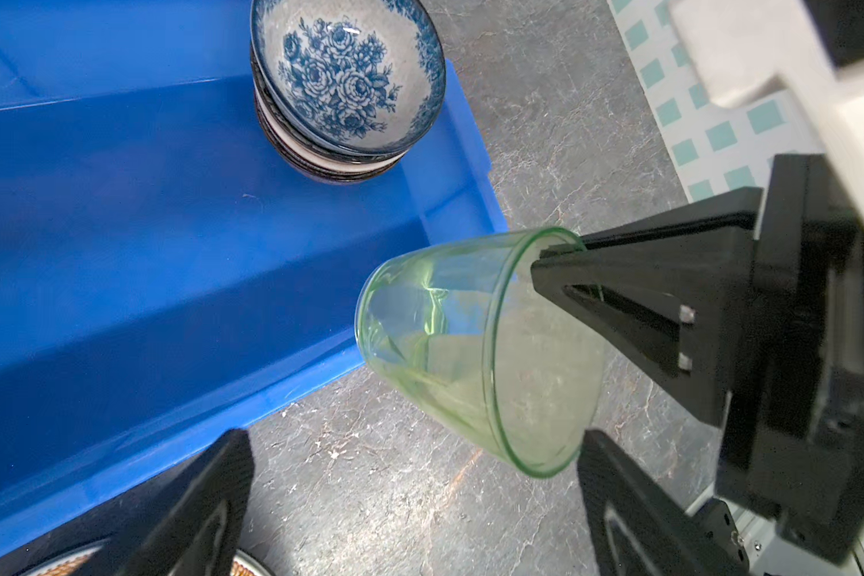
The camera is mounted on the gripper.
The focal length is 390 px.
> If the translucent green cup stays put, does the blue floral bowl @ x=345, y=41 need a nudge closer to the camera or farther from the camera to meet it?
(A) closer
(B) farther
A
> In the photo, is the blue plastic bin @ x=107, y=278 right or left of the translucent green cup?
(A) right
(B) left
B
> The blue plastic bin @ x=107, y=278 is the target. Does the translucent green cup need to go farther from the camera or closer to it to reach it? Pick one.
(A) farther
(B) closer
A
> Holding the gripper in place, does the blue floral bowl @ x=345, y=41 have to shift left to align with it horizontally?
(A) Yes
(B) No
B
> To land on the blue floral bowl @ x=345, y=41, should the translucent green cup move up or down on screen?
(A) up
(B) down
A
